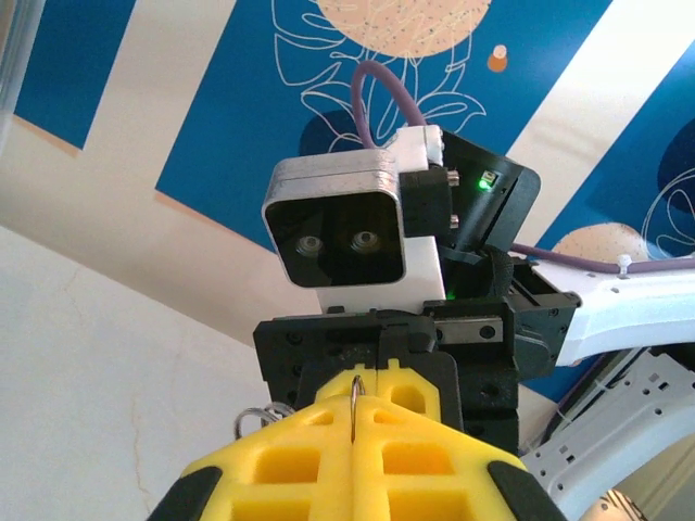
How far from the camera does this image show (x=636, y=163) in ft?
2.041

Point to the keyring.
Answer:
[355, 394]

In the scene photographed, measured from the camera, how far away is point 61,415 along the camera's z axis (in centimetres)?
40.3

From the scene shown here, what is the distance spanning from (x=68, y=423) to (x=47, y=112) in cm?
44.0

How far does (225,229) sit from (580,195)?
54.0cm

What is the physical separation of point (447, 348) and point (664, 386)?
1.072 feet

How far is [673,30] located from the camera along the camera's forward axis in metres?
0.562

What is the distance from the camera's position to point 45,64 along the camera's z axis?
0.571 m

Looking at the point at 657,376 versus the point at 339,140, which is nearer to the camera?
the point at 657,376

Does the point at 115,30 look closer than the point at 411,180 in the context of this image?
No

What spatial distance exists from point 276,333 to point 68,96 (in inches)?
23.97

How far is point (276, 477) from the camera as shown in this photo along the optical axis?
0.073 meters

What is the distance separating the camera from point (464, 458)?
6.5cm

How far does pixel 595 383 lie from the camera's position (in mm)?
730

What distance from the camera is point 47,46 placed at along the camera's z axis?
56.3 cm

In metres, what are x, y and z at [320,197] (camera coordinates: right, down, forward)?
(-0.008, -0.018, 0.126)

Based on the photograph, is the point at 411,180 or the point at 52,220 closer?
the point at 411,180

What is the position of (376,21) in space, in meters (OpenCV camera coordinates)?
(0.037, -0.313, 0.556)
